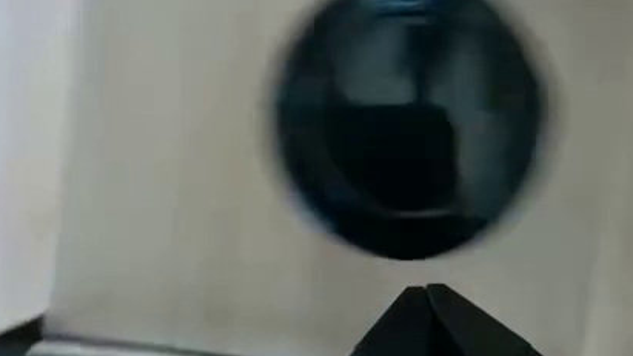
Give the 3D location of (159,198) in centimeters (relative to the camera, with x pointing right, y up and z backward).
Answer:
(-5.4, -0.7, -18.3)

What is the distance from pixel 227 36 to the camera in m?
0.182

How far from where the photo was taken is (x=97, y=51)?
0.184 meters

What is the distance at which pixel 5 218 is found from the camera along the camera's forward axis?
337 mm

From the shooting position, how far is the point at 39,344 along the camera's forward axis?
0.170 metres

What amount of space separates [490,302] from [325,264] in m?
0.062

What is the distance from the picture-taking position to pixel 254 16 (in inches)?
7.14

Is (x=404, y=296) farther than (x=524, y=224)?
No

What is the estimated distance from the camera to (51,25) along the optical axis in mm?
336

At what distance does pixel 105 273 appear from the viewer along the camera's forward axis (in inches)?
7.23

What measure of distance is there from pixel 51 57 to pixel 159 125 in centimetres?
19.5

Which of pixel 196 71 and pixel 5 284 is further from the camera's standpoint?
pixel 5 284

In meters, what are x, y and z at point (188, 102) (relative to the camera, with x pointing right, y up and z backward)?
(-0.044, 0.026, -0.183)

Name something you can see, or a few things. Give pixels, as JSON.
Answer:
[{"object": "dark-lidded jar", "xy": [407, 131]}]

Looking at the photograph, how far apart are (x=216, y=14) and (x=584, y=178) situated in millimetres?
255

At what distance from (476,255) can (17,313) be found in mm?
302

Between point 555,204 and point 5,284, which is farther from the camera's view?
point 5,284

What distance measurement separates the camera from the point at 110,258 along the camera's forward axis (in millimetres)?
184
